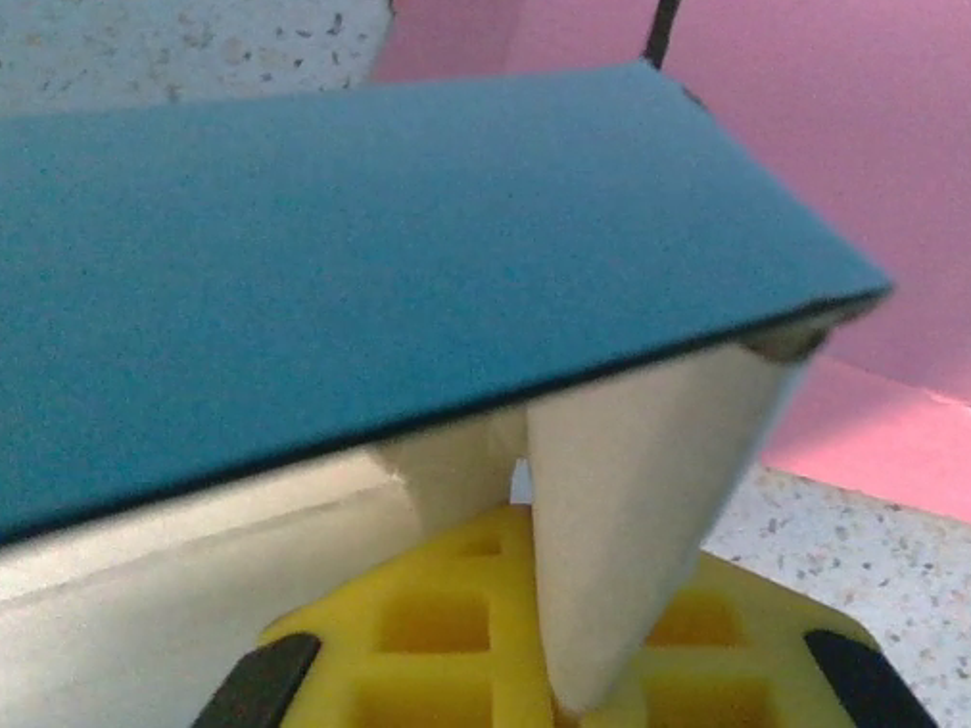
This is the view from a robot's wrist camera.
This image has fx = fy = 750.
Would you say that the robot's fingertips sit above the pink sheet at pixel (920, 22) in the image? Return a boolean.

False

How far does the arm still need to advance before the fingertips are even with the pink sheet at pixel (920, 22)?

0.126 m

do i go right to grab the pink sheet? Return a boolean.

True

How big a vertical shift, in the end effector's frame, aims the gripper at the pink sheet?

Up by 0.047 m

